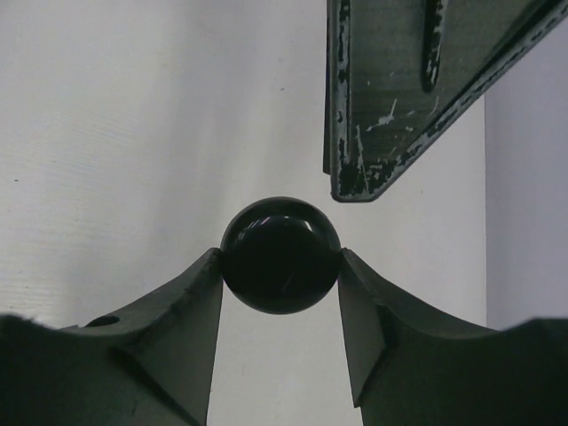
I want the one farther from the camera, the round glossy black charging case @ (280, 254) or pixel (137, 305). Answer: round glossy black charging case @ (280, 254)
Pixel (207, 235) closer than pixel (249, 216)? Answer: no
does pixel (74, 295) sit closer to the lens than pixel (423, 62) does Answer: no
i need the depth for pixel (507, 166)
Give it in millimeters. Answer: 605
